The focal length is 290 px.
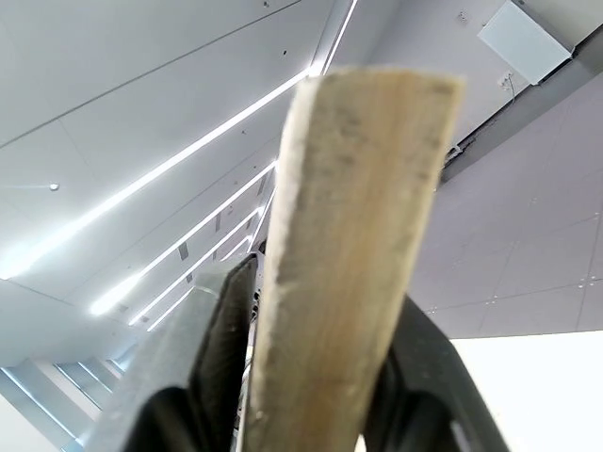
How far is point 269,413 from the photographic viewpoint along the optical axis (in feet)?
0.205

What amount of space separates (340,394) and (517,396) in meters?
0.431

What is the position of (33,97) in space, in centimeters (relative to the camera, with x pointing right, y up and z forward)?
(-153.0, 83.2, 161.7)

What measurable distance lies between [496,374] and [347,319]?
47.8 centimetres

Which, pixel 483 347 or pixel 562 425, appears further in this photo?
pixel 483 347

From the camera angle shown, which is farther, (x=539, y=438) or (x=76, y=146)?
(x=76, y=146)

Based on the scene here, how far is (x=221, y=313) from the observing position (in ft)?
0.218

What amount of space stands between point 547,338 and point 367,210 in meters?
0.481

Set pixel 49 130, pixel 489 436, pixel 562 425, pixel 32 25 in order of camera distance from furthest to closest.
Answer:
1. pixel 49 130
2. pixel 32 25
3. pixel 562 425
4. pixel 489 436

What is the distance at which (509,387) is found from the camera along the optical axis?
378 millimetres

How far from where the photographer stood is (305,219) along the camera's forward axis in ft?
0.176

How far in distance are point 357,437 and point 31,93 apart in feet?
7.683

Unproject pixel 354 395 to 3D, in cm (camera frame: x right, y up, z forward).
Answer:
(1.2, -3.3, 6.2)

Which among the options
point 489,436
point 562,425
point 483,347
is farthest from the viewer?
point 483,347

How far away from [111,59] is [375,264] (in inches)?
97.41

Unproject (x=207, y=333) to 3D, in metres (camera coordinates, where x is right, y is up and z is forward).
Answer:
(-0.020, -0.020, 0.062)

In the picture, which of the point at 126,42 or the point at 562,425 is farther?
the point at 126,42

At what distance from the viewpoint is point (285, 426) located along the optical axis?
63mm

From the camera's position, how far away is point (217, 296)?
0.069m

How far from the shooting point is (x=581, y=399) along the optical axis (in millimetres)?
297

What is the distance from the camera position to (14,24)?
51.84 inches

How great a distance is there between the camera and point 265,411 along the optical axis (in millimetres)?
62

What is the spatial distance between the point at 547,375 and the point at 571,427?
7.3 centimetres
